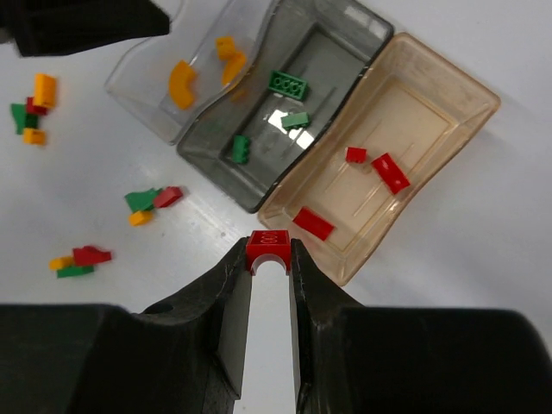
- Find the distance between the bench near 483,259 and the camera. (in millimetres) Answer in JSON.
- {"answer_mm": 274}
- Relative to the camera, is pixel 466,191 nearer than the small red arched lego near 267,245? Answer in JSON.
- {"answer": false}
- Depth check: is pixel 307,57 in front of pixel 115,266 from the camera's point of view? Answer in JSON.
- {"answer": true}
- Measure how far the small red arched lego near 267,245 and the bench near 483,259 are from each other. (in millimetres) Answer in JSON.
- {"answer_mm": 223}
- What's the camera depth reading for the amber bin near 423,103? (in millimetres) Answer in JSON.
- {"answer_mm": 277}
